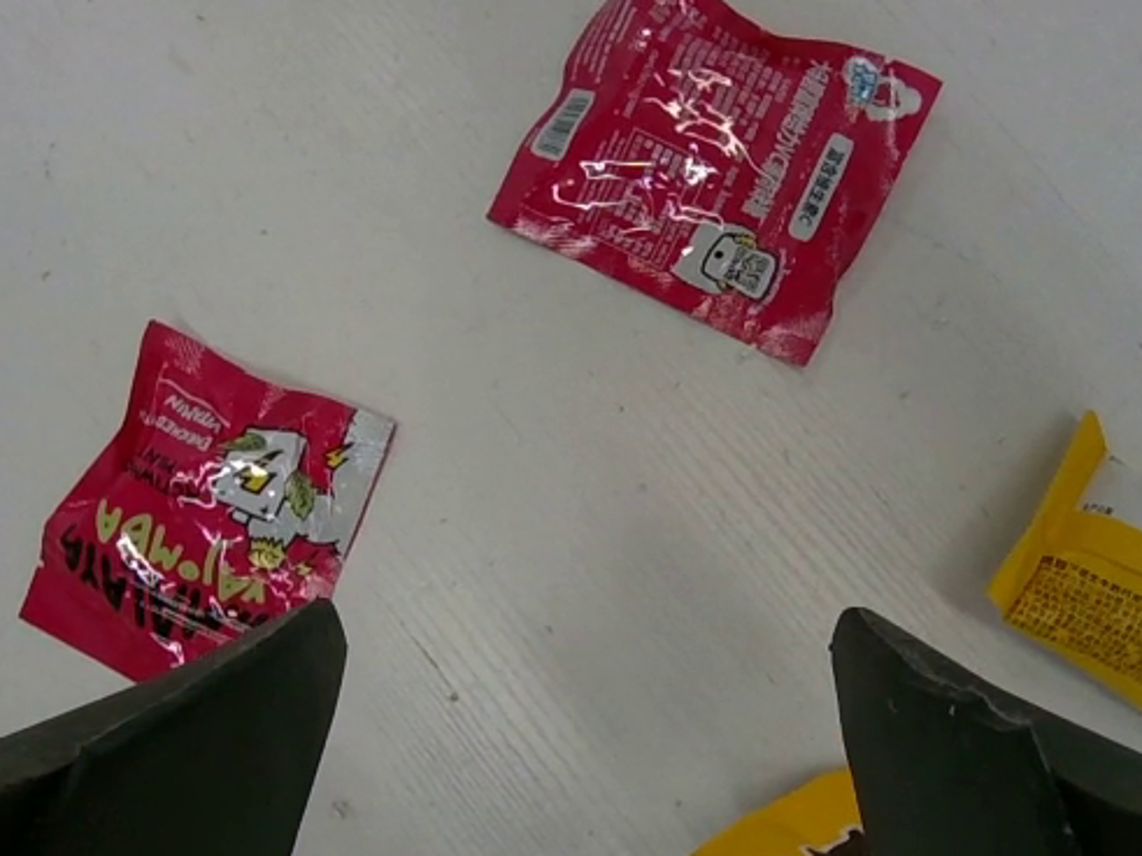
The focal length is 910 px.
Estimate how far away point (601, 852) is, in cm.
26.5
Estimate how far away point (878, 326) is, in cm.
26.3
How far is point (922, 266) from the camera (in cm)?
26.2
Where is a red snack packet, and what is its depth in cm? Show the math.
Location: (217, 512)
Edges: (84, 474), (335, 580)
Apparent size = √((335 - 84)² + (580 - 474)²) = 272 px
Real size ≈ 8.1 cm
Depth = focal length × real size / apparent size = 910 × 8.1 / 272 = 27.1 cm
